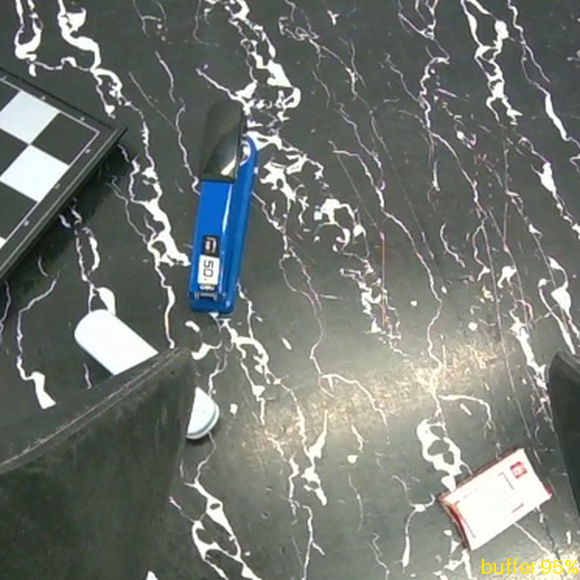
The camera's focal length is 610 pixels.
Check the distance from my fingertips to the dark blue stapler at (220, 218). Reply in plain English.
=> The fingertips are 30.7cm from the dark blue stapler at (220, 218).
